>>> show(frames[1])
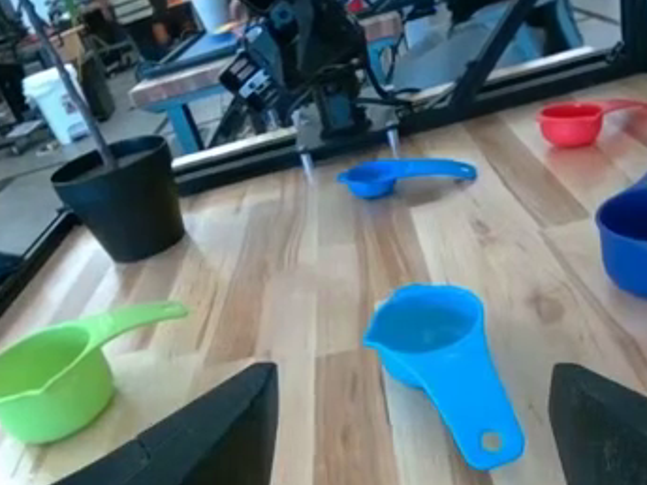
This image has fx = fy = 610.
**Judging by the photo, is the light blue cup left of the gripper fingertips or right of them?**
right

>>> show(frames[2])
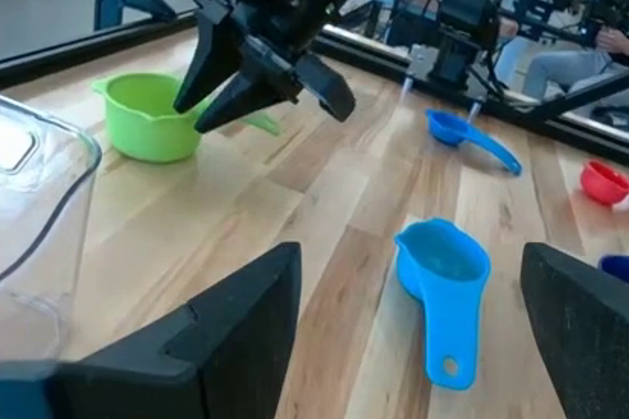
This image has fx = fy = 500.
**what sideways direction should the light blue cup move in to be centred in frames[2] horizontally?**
left

